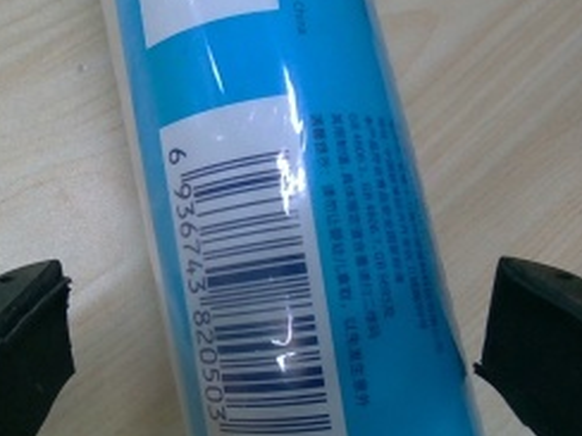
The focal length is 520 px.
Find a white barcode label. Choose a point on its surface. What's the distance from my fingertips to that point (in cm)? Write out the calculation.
Where the fingertips would meet: at (270, 287), depth ≈ 11.4 cm
White barcode label: at (270, 394), depth ≈ 8.4 cm
Forward = object depth − fingertip depth = 8.4 − 11.4 = -3.0 cm
Right of the fingertips ≈ -0.2 cm
Down from the fingertips ≈ 1.6 cm
Distance = √(forward² + right² + down²) = √((-3.0)² + (-0.2)² + 1.6²) = 3.4 cm
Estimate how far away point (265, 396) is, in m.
0.085
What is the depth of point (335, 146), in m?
0.087
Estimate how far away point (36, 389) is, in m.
0.081
